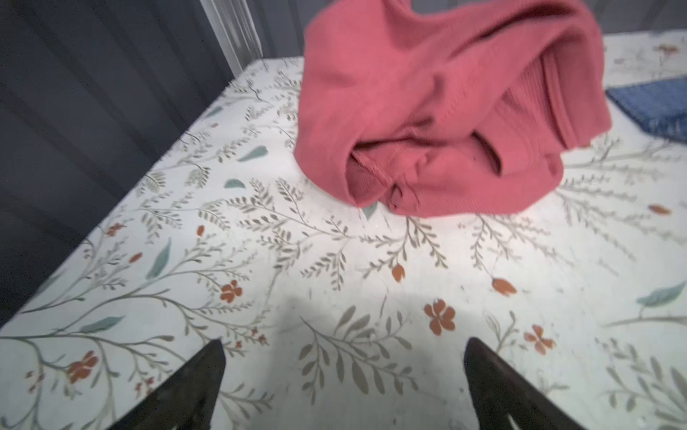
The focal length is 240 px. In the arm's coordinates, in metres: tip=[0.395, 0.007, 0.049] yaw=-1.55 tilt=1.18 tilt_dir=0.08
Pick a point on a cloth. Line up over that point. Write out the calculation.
Cloth: at (444, 108)
Going straight down, the gripper lands at: (352, 372)
Gap right in the picture ≈ 0.060 m
Gap up in the picture ≈ 0.094 m
Picture right, in the arm's axes = (cos(yaw), sin(yaw)) = (cos(-1.55), sin(-1.55)) = (0.021, -1.000)
Picture up, in the arm's axes = (-sin(yaw), cos(yaw)) = (1.000, 0.021)
Move = gap right × picture right + gap up × picture up = 0.060 × (0.021, -1.000) + 0.094 × (1.000, 0.021) = (0.095, -0.058) m
Goal = tip + move = (0.395, 0.007) + (0.095, -0.058) = (0.490, -0.051) m
Distance to move = √(0.095² + (-0.058)²) = 0.111 m
Lined up to begin with (within 0.02 m)? 0.111 ≥ 0.02, so no
